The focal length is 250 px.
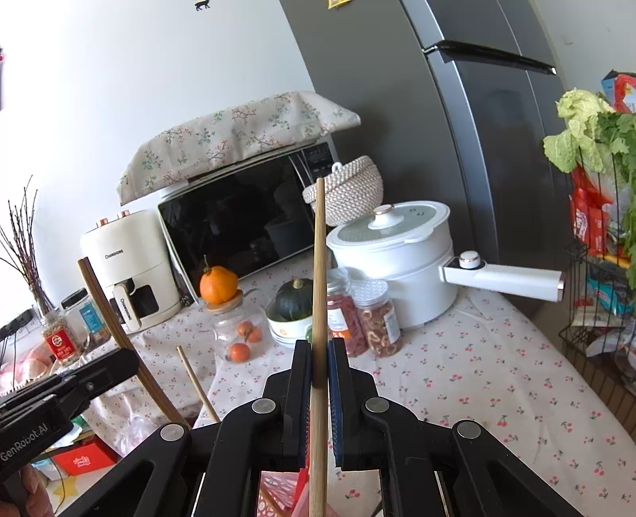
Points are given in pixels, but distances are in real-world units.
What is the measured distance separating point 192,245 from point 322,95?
71.4 centimetres

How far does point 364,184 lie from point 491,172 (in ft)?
0.976

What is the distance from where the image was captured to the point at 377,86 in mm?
695

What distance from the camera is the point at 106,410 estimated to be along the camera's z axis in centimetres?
59.6

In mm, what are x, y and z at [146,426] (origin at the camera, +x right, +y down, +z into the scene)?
(-443, 405, 577)

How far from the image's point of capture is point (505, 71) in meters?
0.547

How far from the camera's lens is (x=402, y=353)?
18.27 inches

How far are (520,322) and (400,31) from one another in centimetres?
68.2

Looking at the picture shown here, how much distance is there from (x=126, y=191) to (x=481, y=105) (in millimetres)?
785

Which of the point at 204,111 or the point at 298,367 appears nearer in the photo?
the point at 298,367

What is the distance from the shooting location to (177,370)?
0.682m

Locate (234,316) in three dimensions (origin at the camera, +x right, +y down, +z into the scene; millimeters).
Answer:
(-173, 99, 578)

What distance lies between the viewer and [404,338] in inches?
19.57

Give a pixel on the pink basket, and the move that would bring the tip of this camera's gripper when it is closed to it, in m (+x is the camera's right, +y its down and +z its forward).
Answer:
(284, 482), offset (-0.034, 0.163, 0.090)

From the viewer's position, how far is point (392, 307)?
1.493 ft

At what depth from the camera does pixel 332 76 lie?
2.742 ft

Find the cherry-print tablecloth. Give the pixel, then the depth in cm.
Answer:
(477, 378), 35.2 cm

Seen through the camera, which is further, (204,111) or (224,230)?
(204,111)

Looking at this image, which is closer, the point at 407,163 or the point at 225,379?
the point at 225,379
